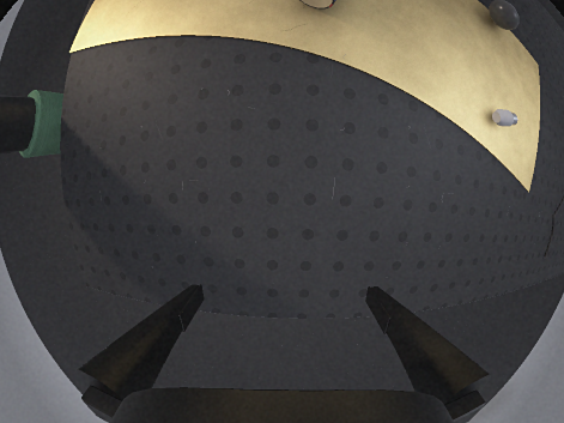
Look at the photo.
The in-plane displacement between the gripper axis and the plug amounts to 20 cm to the right and 12 cm up.
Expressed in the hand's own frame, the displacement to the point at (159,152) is 10 cm to the left, 7 cm up and 7 cm forward.
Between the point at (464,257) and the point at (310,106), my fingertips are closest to the point at (310,106).
